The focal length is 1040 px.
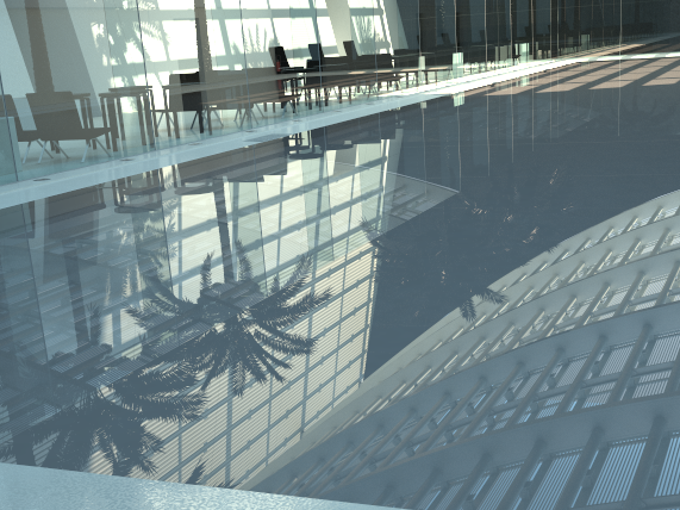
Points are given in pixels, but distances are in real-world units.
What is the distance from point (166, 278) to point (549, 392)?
10.4 feet

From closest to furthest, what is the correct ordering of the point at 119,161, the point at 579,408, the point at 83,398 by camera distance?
the point at 579,408, the point at 83,398, the point at 119,161

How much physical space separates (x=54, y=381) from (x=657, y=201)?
510 centimetres

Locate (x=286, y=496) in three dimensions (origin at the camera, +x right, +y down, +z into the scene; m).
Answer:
(-0.17, 0.74, 3.15)

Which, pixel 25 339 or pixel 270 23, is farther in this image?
pixel 270 23

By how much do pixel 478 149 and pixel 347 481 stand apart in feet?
30.7

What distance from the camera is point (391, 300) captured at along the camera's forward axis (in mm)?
5504

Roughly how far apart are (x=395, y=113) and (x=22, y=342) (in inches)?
551

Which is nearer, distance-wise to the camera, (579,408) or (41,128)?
(579,408)

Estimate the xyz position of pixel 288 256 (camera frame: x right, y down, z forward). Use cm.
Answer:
(-33, 2, 685)

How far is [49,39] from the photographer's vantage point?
40.5 feet

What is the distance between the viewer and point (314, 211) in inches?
339

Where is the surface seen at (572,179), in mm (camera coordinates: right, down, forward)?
(2071, -661, 9408)

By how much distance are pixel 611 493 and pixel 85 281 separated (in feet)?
14.0

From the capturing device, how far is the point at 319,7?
19.2 meters

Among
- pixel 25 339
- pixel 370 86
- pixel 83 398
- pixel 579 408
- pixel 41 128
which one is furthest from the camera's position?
pixel 370 86

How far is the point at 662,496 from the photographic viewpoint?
9.76 ft

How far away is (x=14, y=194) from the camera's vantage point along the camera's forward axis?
429 inches

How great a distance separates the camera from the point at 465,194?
29.4 feet

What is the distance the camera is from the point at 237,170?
38.7ft

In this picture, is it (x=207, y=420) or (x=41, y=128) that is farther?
(x=41, y=128)

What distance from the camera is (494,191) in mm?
9029

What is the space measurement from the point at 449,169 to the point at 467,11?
18066mm
